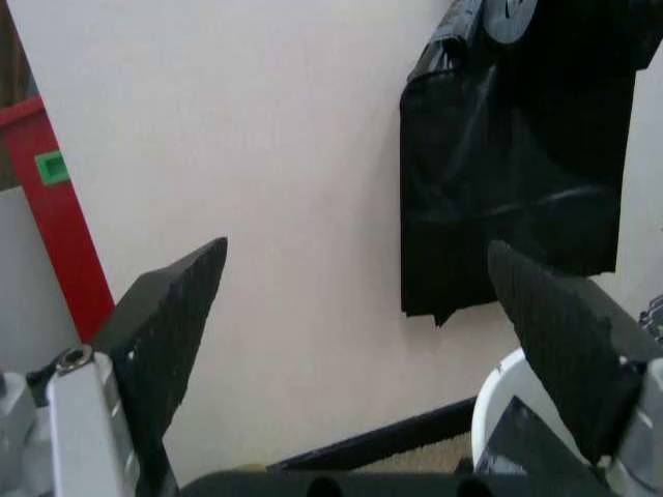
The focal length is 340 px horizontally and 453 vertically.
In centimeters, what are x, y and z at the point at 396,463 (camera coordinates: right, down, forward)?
(11.9, 28.9, 60.8)

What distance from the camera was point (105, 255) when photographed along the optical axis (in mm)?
485

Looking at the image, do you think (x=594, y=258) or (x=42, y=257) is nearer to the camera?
(x=594, y=258)

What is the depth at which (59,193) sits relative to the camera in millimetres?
588

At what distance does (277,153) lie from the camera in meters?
0.483

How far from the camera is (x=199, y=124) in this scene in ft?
1.513

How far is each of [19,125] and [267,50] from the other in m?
0.454

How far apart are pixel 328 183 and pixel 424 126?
5.85 inches

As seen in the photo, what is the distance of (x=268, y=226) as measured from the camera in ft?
1.656

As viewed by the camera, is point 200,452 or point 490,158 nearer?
point 490,158

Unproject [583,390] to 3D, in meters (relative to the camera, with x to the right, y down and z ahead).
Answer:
(0.062, 0.026, 0.083)

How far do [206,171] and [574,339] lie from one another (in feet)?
1.535

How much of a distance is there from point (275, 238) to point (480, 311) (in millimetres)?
361

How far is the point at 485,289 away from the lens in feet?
1.648

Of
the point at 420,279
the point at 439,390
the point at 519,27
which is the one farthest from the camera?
the point at 439,390

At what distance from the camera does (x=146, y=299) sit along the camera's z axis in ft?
0.287

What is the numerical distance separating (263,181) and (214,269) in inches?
15.09

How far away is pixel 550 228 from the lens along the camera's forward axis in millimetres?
481

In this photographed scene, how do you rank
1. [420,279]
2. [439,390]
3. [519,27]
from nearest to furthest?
1. [519,27]
2. [420,279]
3. [439,390]

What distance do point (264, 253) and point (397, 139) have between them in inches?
9.30

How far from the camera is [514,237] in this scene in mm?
478

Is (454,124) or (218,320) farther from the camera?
(218,320)

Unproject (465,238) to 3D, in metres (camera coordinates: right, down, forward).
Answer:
(0.190, -0.012, 0.473)
